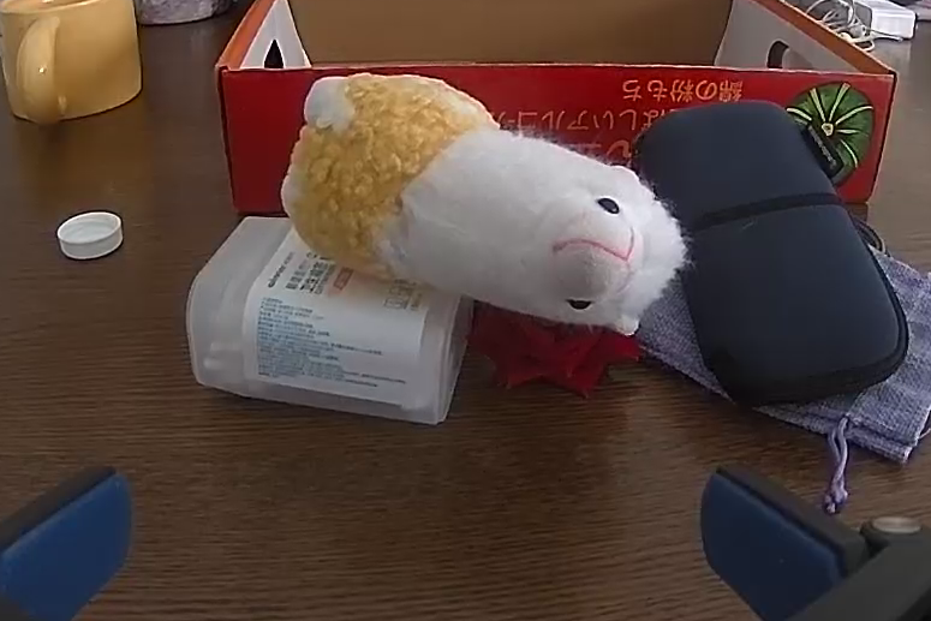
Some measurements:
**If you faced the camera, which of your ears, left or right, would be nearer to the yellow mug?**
Right

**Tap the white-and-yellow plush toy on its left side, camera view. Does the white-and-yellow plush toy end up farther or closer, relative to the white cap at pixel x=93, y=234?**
Farther

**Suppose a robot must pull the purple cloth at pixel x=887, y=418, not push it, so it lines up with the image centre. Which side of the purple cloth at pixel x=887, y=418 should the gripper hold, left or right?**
Left

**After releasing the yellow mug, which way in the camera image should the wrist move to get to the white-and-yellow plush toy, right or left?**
Right

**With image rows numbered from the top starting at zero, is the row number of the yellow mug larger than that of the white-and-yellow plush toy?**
No

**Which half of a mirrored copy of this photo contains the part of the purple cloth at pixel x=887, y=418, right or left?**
Left

